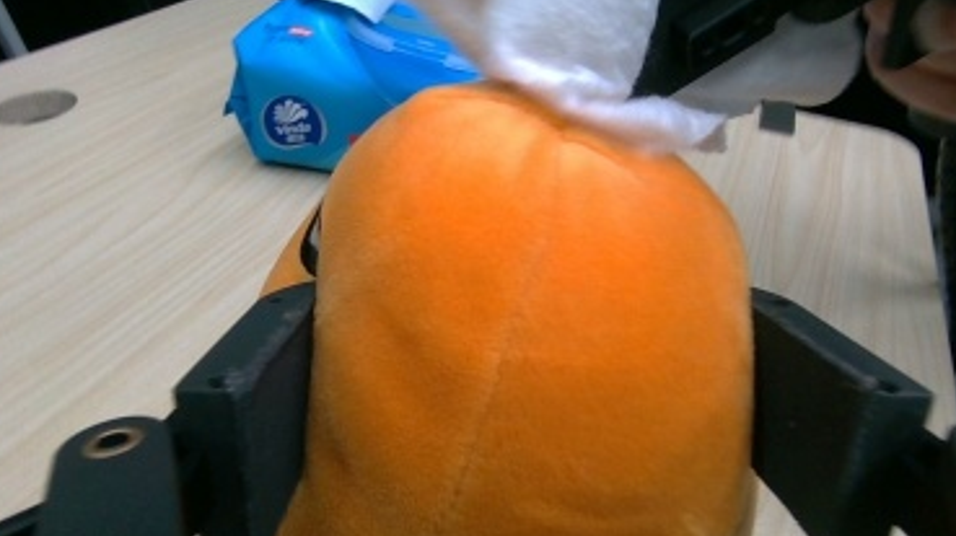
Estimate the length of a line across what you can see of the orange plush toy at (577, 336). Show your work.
Real size ≈ 6.1 cm
Edges: (317, 336), (750, 336)
Apparent size = 750 − 317 = 433 px
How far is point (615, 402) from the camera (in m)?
0.068
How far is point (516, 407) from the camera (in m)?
0.067
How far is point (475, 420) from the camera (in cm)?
6.7
